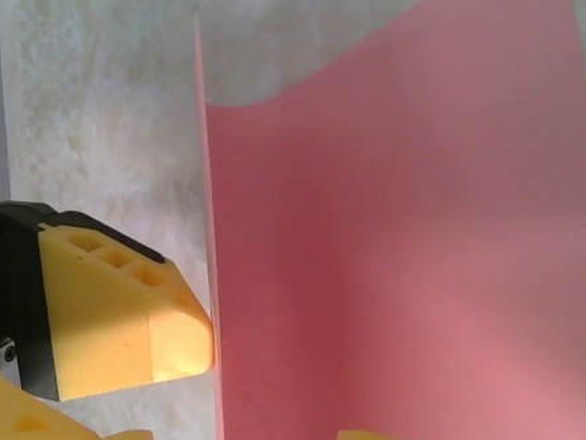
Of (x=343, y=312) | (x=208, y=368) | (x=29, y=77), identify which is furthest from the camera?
(x=29, y=77)

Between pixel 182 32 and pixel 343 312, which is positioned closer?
pixel 343 312

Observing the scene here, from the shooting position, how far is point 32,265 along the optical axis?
141 millimetres

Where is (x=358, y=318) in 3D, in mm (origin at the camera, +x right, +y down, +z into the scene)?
(19, 29, 152)

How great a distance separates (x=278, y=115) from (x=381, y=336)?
81 millimetres

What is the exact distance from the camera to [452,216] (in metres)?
0.13

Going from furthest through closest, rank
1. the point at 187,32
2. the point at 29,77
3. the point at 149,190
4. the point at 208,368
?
the point at 29,77
the point at 149,190
the point at 187,32
the point at 208,368

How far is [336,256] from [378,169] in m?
0.03

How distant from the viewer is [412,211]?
0.14 metres

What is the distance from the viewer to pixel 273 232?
0.18 meters

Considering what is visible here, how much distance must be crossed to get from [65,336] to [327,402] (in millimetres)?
84

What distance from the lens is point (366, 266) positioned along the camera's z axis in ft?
0.49

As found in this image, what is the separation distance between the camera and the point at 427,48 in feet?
0.43

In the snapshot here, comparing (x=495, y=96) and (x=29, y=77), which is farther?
(x=29, y=77)

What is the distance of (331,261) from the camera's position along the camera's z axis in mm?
160

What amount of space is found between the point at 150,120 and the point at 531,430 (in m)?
0.21

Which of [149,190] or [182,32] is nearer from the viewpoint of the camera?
[182,32]

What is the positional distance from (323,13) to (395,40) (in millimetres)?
30

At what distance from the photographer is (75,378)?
0.478 feet

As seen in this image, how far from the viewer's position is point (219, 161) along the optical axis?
0.21m

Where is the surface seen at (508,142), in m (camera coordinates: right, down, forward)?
(0.046, -0.016, 0.116)

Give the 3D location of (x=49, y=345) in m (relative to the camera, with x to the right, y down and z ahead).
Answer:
(-0.072, 0.037, 0.146)
